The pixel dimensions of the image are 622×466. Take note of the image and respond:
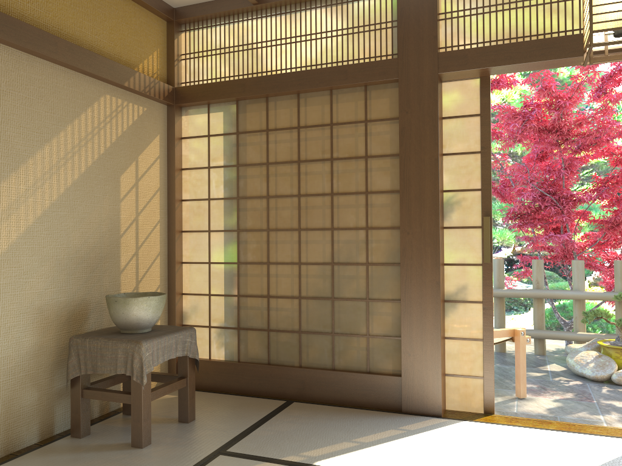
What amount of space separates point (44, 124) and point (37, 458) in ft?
6.12

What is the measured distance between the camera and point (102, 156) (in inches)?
142

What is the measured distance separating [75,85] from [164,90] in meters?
0.84

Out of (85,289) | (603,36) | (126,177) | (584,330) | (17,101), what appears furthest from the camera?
(584,330)

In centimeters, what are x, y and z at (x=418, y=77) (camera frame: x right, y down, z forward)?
(71, -102, 354)

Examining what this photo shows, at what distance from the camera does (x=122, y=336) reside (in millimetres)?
3129

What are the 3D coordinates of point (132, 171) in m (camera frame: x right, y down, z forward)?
(-1.29, -0.44, 3.88)

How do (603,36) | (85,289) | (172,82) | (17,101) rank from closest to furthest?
(603,36) < (17,101) < (85,289) < (172,82)

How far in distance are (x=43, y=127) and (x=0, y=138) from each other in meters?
0.30

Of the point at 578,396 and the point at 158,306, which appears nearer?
the point at 158,306

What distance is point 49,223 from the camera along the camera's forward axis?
126 inches

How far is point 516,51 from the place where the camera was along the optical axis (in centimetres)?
333

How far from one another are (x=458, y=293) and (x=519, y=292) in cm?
250

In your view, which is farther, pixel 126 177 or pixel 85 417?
pixel 126 177

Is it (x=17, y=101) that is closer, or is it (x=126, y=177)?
(x=17, y=101)

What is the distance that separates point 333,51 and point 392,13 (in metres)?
0.48

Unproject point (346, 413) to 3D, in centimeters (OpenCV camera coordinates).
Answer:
(23, 119, 354)

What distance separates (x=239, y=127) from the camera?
13.6ft

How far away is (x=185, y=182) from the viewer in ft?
14.1

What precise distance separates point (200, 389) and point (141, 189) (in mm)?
1599

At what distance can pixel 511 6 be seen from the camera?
3426 mm

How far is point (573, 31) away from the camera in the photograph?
130 inches

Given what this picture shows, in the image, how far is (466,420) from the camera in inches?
133
